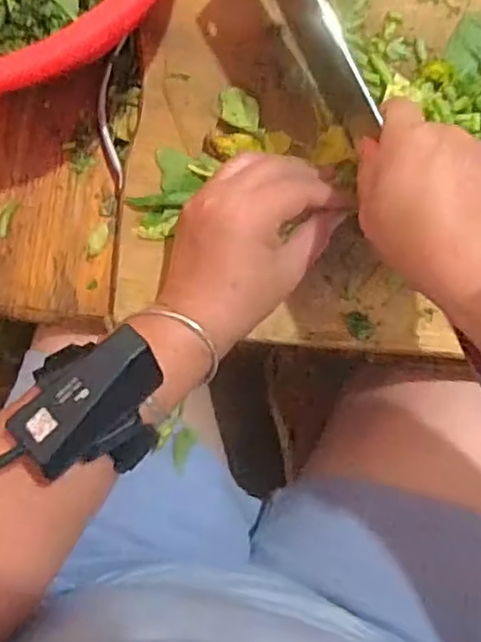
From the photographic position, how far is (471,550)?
0.428m

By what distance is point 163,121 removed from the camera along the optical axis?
40.0cm

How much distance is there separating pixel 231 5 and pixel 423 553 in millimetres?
368

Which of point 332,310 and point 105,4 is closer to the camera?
point 105,4

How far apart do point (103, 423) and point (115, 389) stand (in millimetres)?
16

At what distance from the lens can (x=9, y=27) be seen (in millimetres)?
343

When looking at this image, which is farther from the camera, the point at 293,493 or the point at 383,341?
the point at 293,493

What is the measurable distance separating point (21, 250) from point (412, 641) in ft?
1.074

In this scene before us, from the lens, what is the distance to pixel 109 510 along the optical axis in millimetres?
459

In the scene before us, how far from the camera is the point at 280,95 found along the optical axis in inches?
15.89

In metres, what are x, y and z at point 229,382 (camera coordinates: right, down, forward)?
(-0.018, 0.078, 0.908)

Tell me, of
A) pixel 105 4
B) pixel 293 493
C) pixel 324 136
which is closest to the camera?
pixel 105 4

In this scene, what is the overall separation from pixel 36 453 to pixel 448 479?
0.921ft

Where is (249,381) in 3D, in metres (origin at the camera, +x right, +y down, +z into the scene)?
(0.010, 0.077, 0.913)

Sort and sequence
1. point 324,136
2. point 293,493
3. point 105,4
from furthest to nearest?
point 293,493 > point 324,136 > point 105,4

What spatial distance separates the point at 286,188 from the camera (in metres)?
0.354

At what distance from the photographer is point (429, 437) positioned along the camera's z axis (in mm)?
458

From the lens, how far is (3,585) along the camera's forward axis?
0.971ft

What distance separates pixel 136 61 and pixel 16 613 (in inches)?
12.51

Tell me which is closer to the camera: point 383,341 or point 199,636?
point 199,636

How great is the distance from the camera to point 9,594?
0.983 feet

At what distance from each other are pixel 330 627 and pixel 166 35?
1.175ft

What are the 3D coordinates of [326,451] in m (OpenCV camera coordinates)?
(0.061, 0.090, 0.497)
